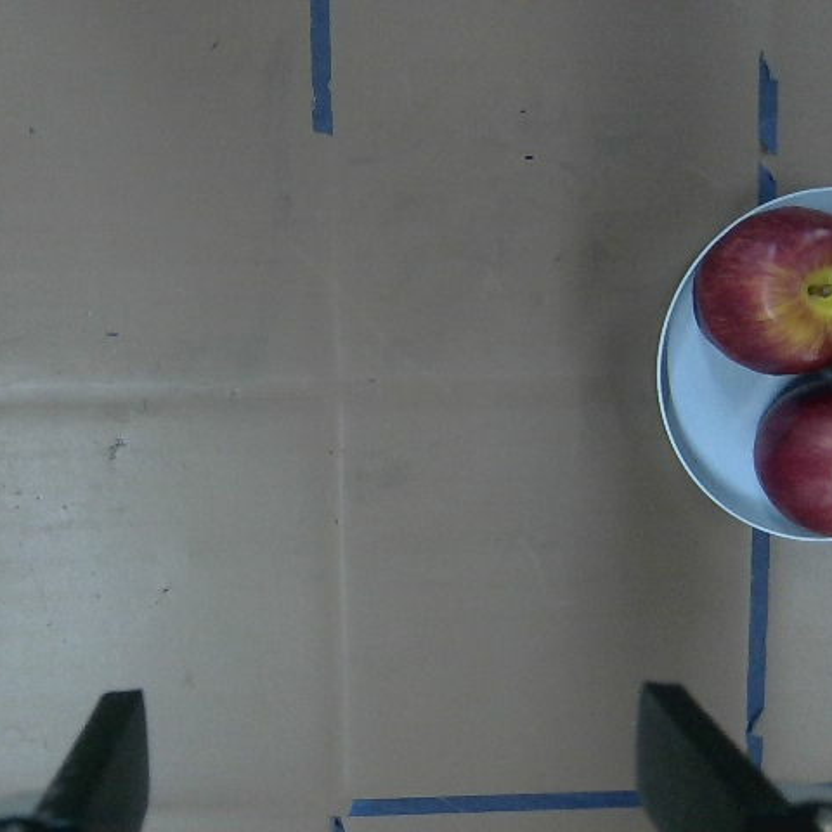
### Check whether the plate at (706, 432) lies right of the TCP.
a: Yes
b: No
a: Yes

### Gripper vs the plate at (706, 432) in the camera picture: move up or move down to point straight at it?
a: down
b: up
b: up

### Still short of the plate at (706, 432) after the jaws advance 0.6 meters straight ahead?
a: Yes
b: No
b: No

